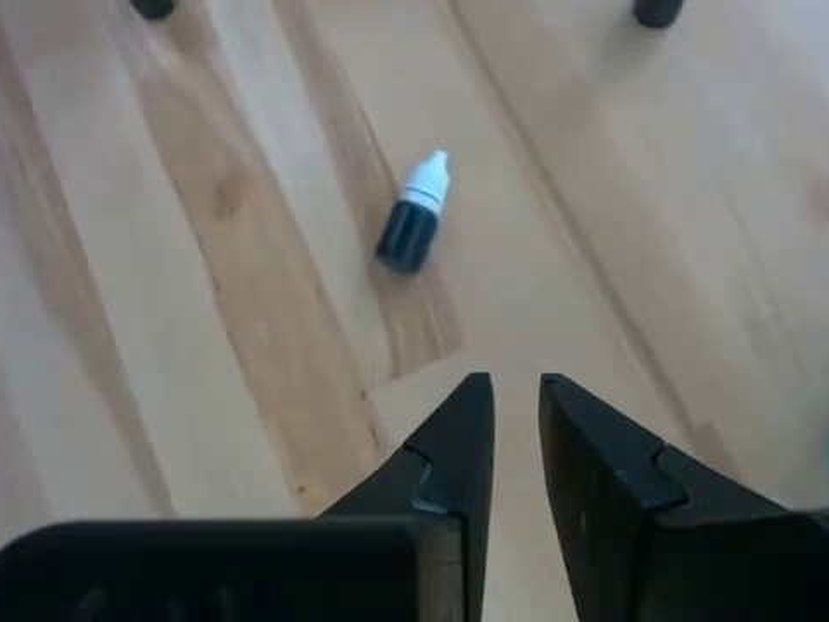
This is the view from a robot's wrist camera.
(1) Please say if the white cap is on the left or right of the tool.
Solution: left
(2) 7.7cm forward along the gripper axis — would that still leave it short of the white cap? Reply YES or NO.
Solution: YES
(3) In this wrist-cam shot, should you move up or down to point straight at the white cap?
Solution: Up, in the camera frame.
